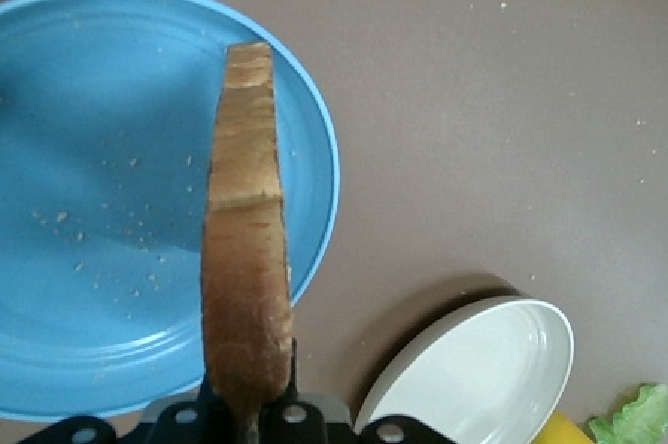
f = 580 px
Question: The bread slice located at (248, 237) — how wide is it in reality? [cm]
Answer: About 1.7 cm

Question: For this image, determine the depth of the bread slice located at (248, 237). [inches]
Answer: About 4.5 in

